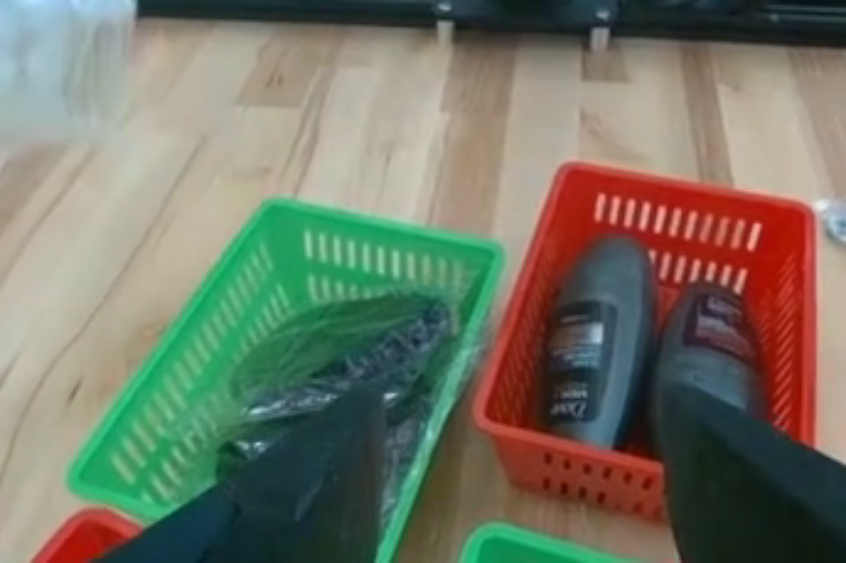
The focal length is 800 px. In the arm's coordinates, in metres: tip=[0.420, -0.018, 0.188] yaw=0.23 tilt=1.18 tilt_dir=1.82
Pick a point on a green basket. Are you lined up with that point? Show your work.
Green basket: at (313, 256)
Spot straight below the gripper: below the picture
Offset right in the picture ≈ -0.084 m
Offset up in the picture ≈ 0.207 m
Picture right, in the arm's axes = (cos(yaw), sin(yaw)) = (cos(0.23), sin(0.23)) = (0.974, 0.228)
Picture up, in the arm's axes = (-sin(yaw), cos(yaw)) = (-0.228, 0.974)
Move = offset right × picture right + offset up × picture up = -0.084 × (0.974, 0.228) + 0.207 × (-0.228, 0.974) = (-0.129, 0.182) m
New position = tip + move = (0.420, -0.018) + (-0.129, 0.182) = (0.291, 0.164) m
Distance to move = √((-0.129)² + 0.182²) = 0.223 m
Lined up (within 0.02 m)? 0.223 ≥ 0.02, so no
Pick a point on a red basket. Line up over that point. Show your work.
Red basket: at (734, 237)
Spot straight below the gripper: below the picture
Offset right in the picture ≈ 0.108 m
Offset up in the picture ≈ 0.214 m
Picture right, in the arm's axes = (cos(yaw), sin(yaw)) = (cos(0.23), sin(0.23)) = (0.974, 0.228)
Picture up, in the arm's axes = (-sin(yaw), cos(yaw)) = (-0.228, 0.974)
Move = offset right × picture right + offset up × picture up = 0.108 × (0.974, 0.228) + 0.214 × (-0.228, 0.974) = (0.056, 0.233) m
New position = tip + move = (0.420, -0.018) + (0.056, 0.233) = (0.476, 0.215) m
Distance to move = √(0.056² + 0.233²) = 0.240 m
Lined up to begin with (within 0.02 m)? 0.240 ≥ 0.02, so no
